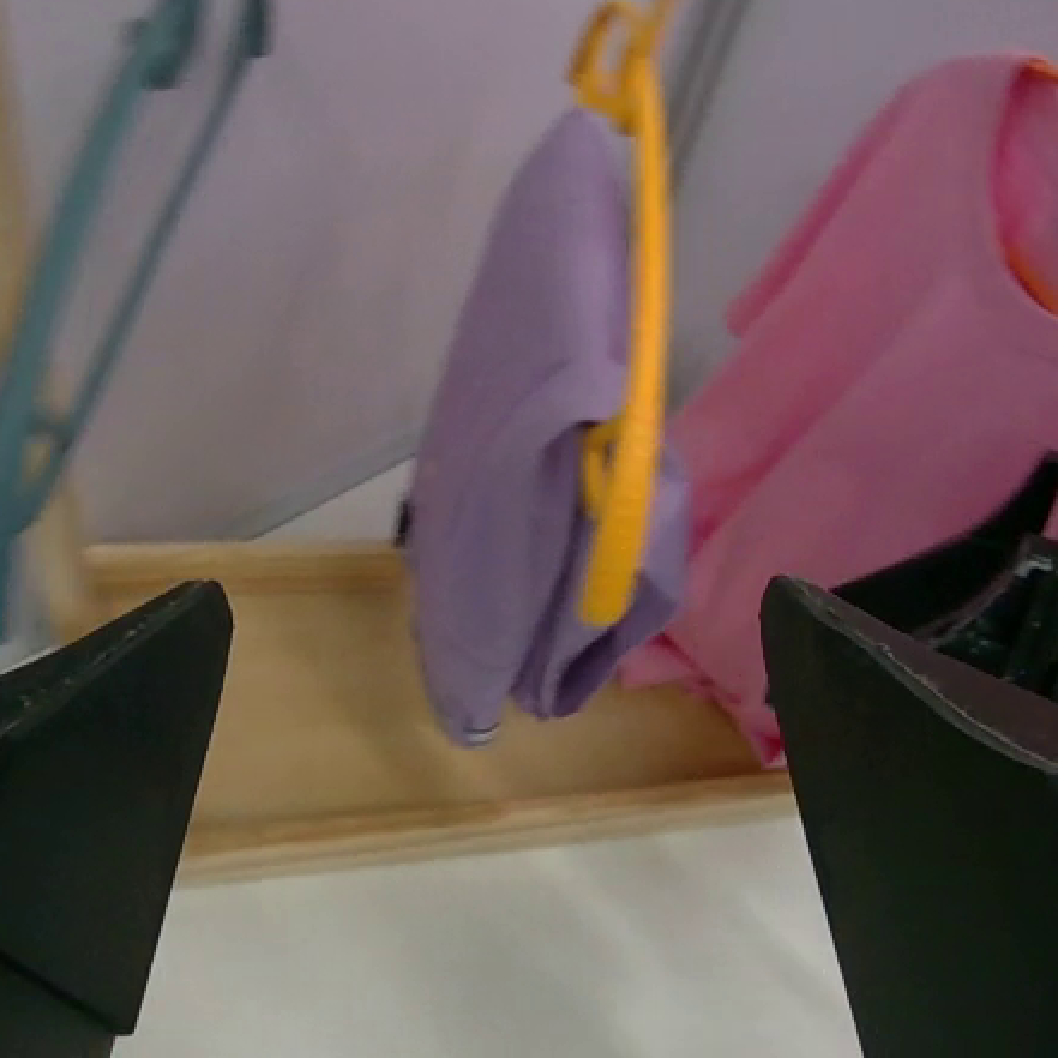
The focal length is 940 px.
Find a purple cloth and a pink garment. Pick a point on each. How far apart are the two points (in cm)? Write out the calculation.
Purple cloth: at (502, 531), depth ≈ 41.1 cm
Pink garment: at (891, 392), depth ≈ 56.5 cm
Gap across the image ≈ 25.0 cm
Depth gap = 56.5 - 41.1 = 15.4 cm
Total distance = √(gap across the image² + depth gap²) = √(25.0² + 15.4²) = 29.4 cm
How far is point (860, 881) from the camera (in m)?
0.109
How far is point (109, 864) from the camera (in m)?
0.106
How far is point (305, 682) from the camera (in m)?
0.697
